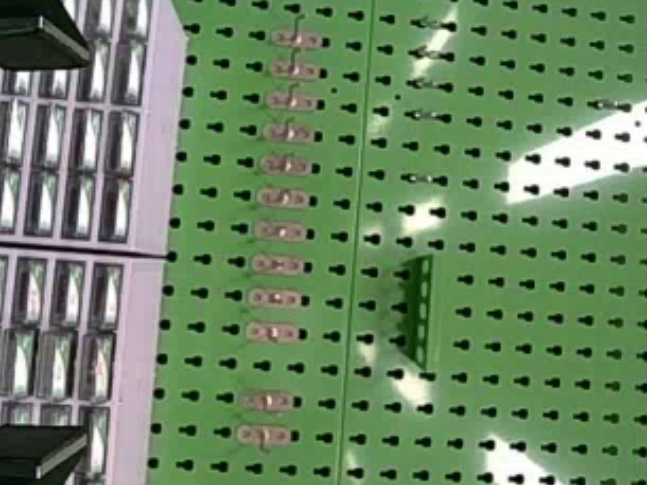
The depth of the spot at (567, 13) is 75.1 centimetres.
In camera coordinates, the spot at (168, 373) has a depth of 65.6 centimetres.
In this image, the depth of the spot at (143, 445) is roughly 61.9 centimetres.
